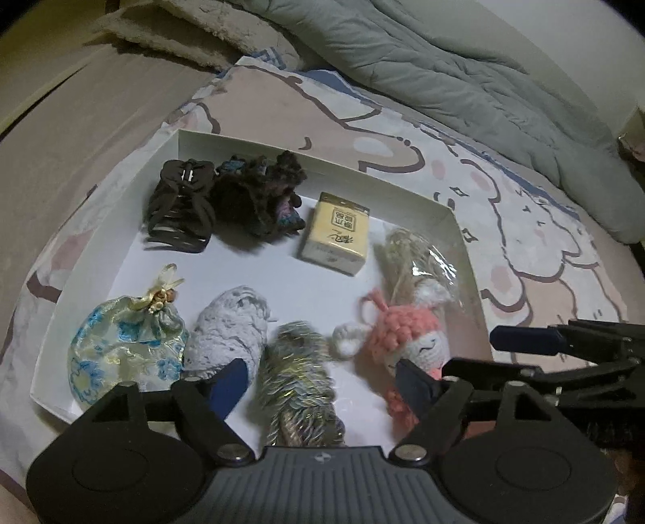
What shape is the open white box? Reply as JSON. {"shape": "rectangular"}
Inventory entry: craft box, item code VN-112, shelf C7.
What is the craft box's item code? The craft box's item code is VN-112.
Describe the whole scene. A shallow white box holds a floral drawstring pouch, dark hair accessories, a small gold-coloured box, bundles of yarn and a pink and white crocheted figure. It rests on a cloth printed with cartoon animals, with a grey quilt behind it. Black gripper parts fill the bottom of the view.
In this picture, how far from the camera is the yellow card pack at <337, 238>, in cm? 25.7
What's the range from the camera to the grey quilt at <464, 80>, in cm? 60.9
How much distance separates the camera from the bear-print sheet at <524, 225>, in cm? 46.3
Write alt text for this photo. A white open box of small items, including yarn, hair accessories and a drawstring pouch, sits on a cartoon-print cloth in front of black gripper jaws.
